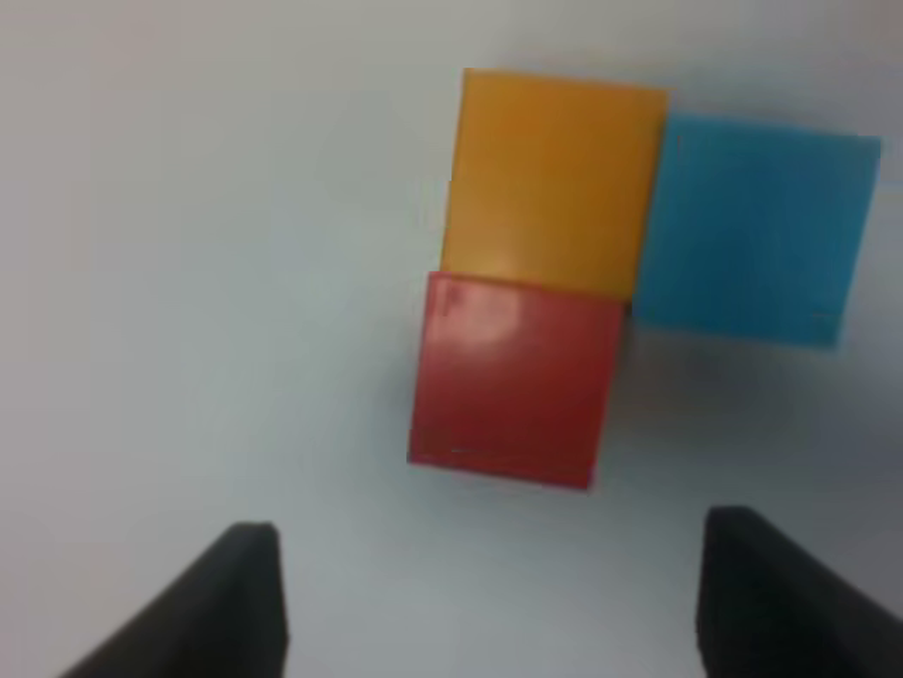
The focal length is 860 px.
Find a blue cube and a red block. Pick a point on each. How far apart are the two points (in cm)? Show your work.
Blue cube: pixel (759, 208), depth ≈ 16.7 cm
Red block: pixel (515, 356), depth ≈ 17.3 cm
Offset across the image ≈ 5.5 cm
Depth offset = 17.3 - 16.7 = 0.6 cm
Total distance = √(offset across the image² + depth offset²) = √(5.5² + 0.6²) = 5.5 cm
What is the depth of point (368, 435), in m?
0.234
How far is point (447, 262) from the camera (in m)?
0.176
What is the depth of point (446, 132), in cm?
22.2
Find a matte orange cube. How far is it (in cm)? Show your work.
Location: (556, 156)
Edge pixels: (539, 284), (567, 80)
Size in the image = √((567 - 539)² + (284 - 80)²) = 206 px
Actual size ≈ 4.0 cm
Distance = focal length · actual size / size in the image = 860 · 4.0 / 206 = 16.7 cm
